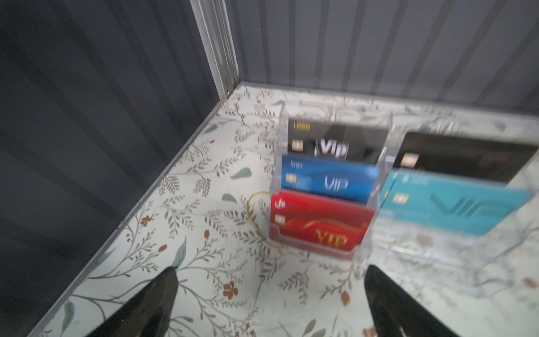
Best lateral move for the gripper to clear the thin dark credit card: left.
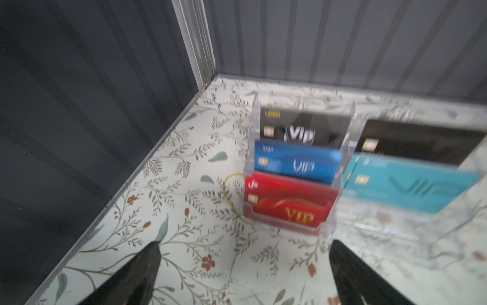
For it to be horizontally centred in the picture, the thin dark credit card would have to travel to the left.
